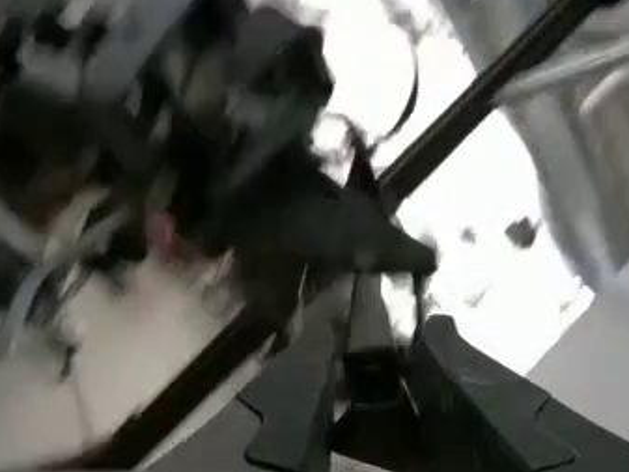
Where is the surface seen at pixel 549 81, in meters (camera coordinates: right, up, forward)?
(0.250, 0.164, 0.639)

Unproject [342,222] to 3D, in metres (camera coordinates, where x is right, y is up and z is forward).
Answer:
(0.011, 0.005, 0.229)

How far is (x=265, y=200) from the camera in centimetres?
23.2

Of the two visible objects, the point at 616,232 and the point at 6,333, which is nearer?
the point at 6,333

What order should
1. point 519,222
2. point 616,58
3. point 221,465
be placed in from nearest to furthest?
point 221,465 → point 616,58 → point 519,222

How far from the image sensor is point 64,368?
3576 millimetres

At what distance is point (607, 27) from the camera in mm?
683

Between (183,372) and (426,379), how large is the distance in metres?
0.595

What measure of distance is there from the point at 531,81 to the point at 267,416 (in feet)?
2.149

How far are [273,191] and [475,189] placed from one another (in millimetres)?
4158

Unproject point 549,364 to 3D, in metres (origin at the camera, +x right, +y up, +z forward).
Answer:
(1.497, -0.821, 3.800)

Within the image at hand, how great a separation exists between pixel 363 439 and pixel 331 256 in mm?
132

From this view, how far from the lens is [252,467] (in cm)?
5.8

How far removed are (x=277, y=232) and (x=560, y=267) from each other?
164.42 inches

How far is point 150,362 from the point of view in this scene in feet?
12.774

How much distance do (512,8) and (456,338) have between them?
3.138 meters

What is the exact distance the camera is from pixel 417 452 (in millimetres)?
96

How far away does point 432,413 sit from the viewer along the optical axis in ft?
0.289

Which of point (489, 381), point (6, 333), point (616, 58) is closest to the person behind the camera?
point (489, 381)

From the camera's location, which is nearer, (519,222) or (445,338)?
(445,338)

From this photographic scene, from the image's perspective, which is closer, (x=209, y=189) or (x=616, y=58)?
(x=209, y=189)

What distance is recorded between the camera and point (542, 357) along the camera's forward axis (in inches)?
152.00

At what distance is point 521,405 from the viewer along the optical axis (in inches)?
2.83
